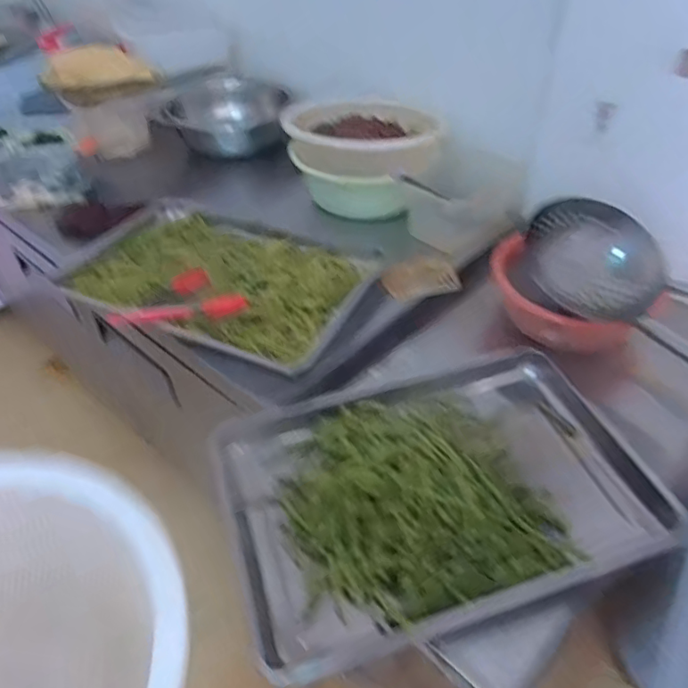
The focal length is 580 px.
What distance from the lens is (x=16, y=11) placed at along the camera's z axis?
5.725ft

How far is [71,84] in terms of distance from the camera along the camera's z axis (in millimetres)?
1227

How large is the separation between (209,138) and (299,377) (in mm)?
782

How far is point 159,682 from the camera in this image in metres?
0.364

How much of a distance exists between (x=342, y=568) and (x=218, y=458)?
230mm

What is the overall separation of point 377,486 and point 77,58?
1105 mm

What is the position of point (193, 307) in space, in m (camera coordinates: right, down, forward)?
(-0.255, -0.061, 0.989)

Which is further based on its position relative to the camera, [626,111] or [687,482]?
[626,111]

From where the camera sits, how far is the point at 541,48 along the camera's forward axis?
3.700 ft

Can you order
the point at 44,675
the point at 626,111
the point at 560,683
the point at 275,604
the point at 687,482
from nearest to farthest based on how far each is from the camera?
the point at 44,675, the point at 275,604, the point at 687,482, the point at 626,111, the point at 560,683

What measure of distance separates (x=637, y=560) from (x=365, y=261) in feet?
2.156

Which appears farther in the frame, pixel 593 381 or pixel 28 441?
pixel 28 441

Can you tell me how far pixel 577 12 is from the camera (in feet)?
3.360

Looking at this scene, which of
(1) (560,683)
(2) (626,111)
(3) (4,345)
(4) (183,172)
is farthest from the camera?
(3) (4,345)

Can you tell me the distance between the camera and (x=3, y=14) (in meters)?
1.718

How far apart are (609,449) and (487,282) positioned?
38.8 centimetres

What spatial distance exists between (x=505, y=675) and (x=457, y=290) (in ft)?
2.149

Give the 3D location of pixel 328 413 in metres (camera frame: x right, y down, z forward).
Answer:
(-0.024, 0.108, 0.899)

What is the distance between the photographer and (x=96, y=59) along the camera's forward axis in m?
1.243

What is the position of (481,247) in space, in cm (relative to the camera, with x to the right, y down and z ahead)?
(27.2, -19.1, 115.4)

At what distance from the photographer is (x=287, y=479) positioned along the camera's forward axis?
0.839 meters

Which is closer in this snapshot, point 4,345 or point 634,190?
point 634,190

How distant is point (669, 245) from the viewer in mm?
1141
